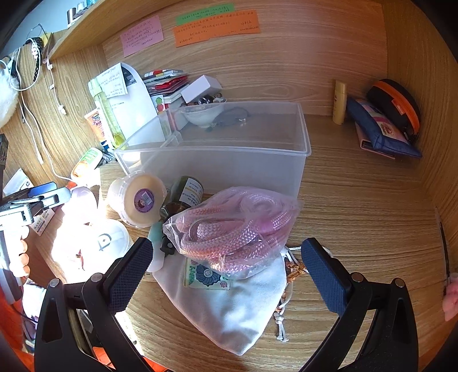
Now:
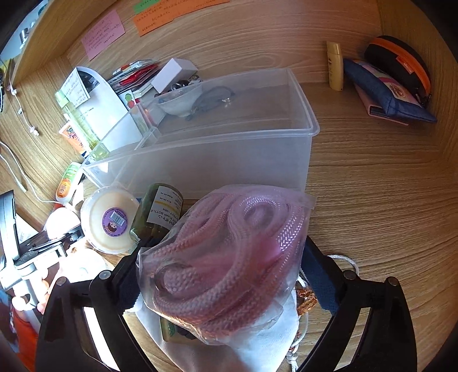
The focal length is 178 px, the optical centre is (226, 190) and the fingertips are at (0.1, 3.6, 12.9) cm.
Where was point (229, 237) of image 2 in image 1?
[241, 212]
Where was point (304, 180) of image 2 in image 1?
[297, 190]
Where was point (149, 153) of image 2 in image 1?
[174, 151]
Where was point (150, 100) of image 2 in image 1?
[177, 108]
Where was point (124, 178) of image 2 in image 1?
[148, 168]
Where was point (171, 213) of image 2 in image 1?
[196, 198]
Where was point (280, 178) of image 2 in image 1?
[279, 186]
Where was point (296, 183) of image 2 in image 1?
[290, 191]
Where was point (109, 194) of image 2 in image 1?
[143, 176]
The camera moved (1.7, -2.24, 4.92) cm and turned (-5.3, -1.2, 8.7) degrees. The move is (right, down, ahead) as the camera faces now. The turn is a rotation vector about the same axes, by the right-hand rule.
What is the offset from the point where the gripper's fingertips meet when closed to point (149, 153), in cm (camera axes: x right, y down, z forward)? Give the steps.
Same point in image 1: (174, 151)
Lens distortion: too large to triangulate
Depth by eye: about 13.1 cm
Right of the camera: about -6.2 cm
Down from the camera: about -3.0 cm
Offset = (right, down, depth) - fingertips = (-6.2, -3.0, 13.1) - (0.1, 3.6, 12.9) = (-6.3, -6.6, 0.2) cm
Between the fingers? no
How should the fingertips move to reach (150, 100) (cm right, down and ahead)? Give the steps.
Same point in image 1: (177, 108)
Lens distortion: too large to triangulate
Depth by eye: about 25.1 cm
Right of the camera: about -12.8 cm
Down from the camera: about -15.1 cm
Offset = (right, down, depth) - fingertips = (-12.8, -15.1, 25.1) - (0.1, 3.6, 12.9) = (-12.9, -18.7, 12.2) cm
Between the fingers? no
